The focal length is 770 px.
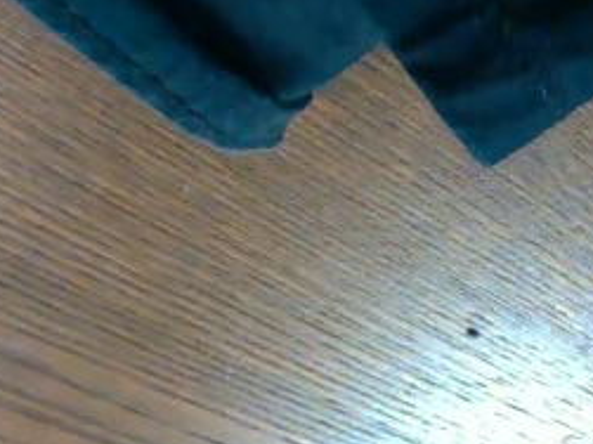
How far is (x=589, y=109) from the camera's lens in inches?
5.20

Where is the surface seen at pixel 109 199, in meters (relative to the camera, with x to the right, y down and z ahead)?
(-0.032, -0.004, 0.148)

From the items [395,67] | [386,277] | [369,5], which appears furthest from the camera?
[386,277]

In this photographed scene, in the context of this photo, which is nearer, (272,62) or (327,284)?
(272,62)

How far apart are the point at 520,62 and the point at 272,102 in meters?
0.04

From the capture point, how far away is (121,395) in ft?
0.56

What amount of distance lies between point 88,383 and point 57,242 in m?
0.03

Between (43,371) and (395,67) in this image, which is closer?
(395,67)

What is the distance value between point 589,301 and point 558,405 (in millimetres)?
29

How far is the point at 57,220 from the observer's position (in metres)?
0.15

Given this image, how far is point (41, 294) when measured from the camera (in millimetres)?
159

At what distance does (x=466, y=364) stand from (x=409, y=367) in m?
0.01

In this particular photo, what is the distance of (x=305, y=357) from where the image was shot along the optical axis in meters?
0.16

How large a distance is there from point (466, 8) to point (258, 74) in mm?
30

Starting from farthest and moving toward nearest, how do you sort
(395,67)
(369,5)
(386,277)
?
(386,277) > (395,67) > (369,5)

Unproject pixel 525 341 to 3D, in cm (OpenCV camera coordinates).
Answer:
(4.9, 2.6, 15.9)

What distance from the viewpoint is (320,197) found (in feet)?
0.47

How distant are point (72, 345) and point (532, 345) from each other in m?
0.09

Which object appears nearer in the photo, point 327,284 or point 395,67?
point 395,67

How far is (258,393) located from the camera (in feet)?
0.55

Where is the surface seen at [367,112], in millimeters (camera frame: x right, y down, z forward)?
(13, -19, 136)

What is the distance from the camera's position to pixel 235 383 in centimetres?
16.8

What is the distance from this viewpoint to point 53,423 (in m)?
0.17
